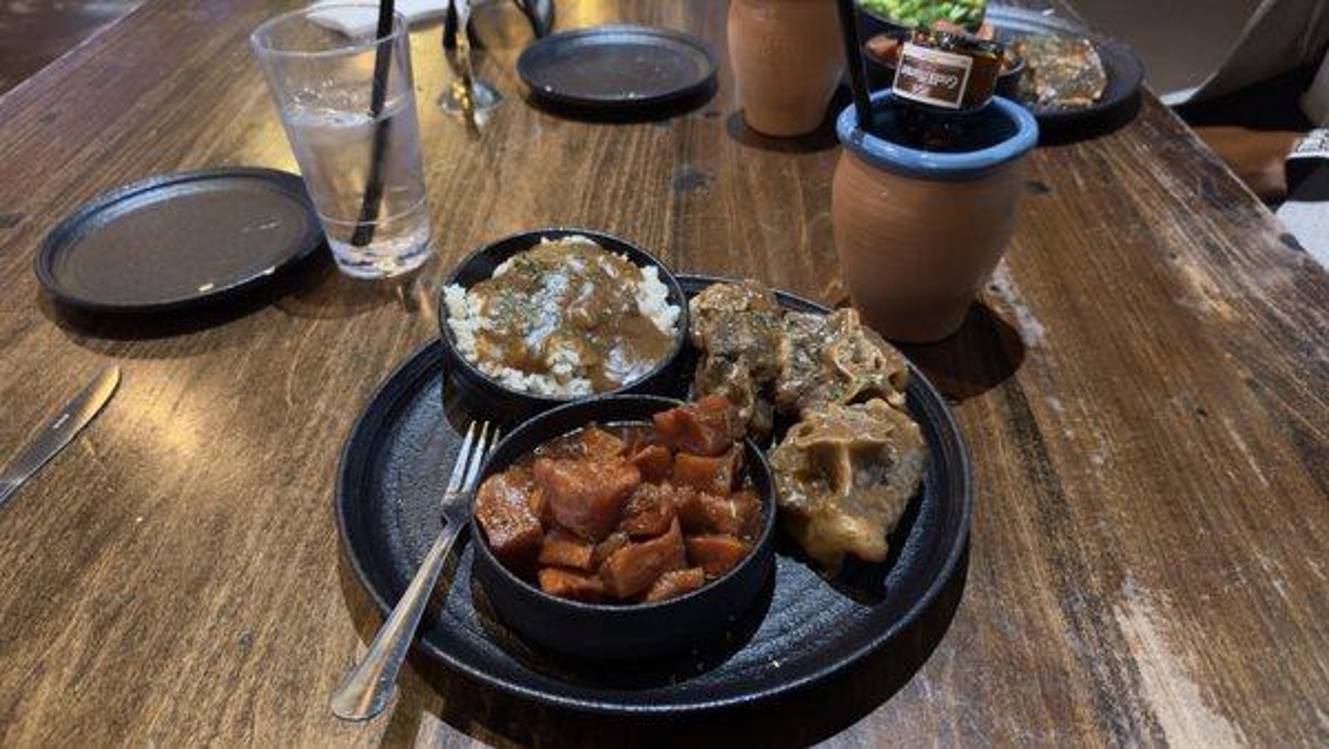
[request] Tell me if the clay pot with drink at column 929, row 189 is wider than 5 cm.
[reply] Yes.
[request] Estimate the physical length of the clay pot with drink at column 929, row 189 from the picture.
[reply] Probably 16.2 cm.
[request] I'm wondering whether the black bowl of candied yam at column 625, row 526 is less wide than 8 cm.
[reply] No.
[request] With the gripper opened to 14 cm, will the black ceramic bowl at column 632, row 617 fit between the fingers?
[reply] Yes.
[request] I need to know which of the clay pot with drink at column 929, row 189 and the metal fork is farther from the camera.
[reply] Probably the clay pot with drink.
